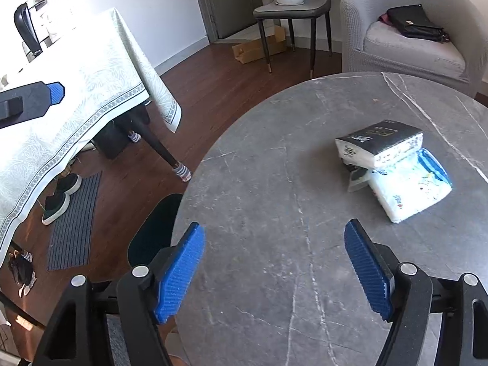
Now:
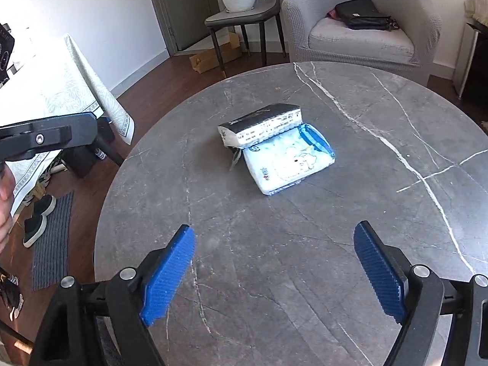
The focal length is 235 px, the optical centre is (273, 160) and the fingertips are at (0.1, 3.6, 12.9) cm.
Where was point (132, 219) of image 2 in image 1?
[225, 241]
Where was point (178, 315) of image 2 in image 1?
[301, 357]
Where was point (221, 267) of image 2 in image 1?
[352, 301]
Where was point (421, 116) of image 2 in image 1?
out of view
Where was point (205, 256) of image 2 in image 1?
[332, 291]
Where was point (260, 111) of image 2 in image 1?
[381, 129]
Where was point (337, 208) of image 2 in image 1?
[452, 238]
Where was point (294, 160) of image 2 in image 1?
[419, 187]
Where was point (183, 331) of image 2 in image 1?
out of view
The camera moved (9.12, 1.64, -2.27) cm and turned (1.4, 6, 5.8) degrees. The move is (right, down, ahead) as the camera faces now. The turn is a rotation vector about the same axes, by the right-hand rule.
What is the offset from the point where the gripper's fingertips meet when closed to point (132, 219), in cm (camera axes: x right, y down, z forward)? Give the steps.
Same point in image 1: (225, 241)
Lens distortion: too large to triangulate
Estimated depth ≈ 20.0 cm
Right of the camera ≈ -14.3 cm
Down from the camera ≈ 6.0 cm
From the fingertips = (right, down, depth) - fingertips = (-14.3, 6.0, 20.0) - (0.1, 3.6, 12.9) = (-14.4, 2.4, 7.1) cm
Between the fingers? no
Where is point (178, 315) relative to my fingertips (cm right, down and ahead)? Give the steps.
Same point in image 1: (301, 357)
Lens distortion: too large to triangulate
Estimated depth ≈ 13.6 cm
Right of the camera ≈ -7.1 cm
Down from the camera ≈ 11.6 cm
From the fingertips = (right, down, depth) - fingertips = (-7.1, 11.6, 13.6) - (0.1, 3.6, 12.9) = (-7.2, 8.0, 0.7) cm
Between the fingers? no
